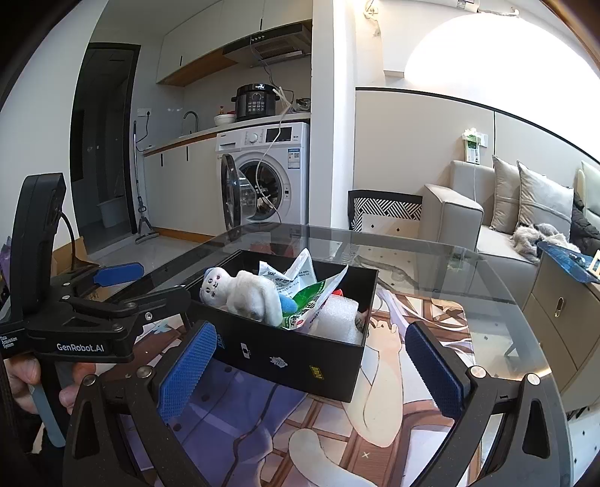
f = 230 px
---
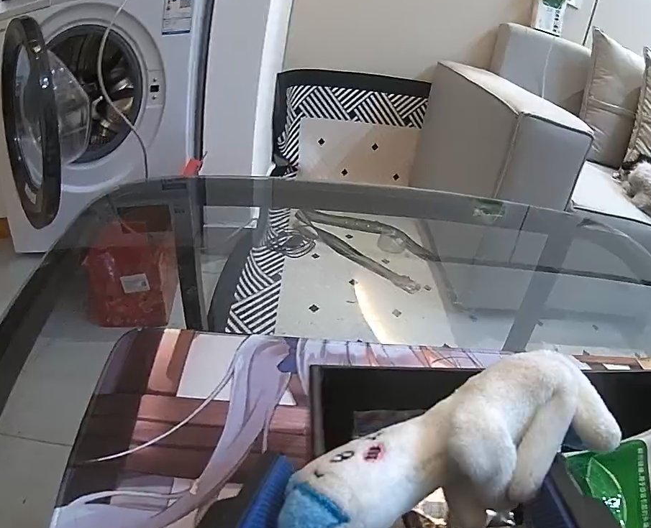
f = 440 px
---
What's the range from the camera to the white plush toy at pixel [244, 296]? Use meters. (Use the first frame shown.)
approx. 0.170 meters
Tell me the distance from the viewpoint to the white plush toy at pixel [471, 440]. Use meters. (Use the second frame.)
approx. 0.090 meters
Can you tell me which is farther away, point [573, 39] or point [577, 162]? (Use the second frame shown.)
point [573, 39]
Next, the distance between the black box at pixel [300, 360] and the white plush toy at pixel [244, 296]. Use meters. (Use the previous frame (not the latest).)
approx. 0.065 meters
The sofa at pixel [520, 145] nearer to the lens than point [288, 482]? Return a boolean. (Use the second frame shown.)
false
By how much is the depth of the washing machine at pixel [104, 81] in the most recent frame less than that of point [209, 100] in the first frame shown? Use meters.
0.819 meters
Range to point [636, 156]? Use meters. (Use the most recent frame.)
approx. 1.024 meters
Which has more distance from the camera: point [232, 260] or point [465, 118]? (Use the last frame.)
point [465, 118]
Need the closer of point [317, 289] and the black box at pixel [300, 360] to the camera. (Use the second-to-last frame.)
the black box at pixel [300, 360]
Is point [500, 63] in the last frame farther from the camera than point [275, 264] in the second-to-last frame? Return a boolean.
true
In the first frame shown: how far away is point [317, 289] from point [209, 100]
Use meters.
approx. 2.454 meters
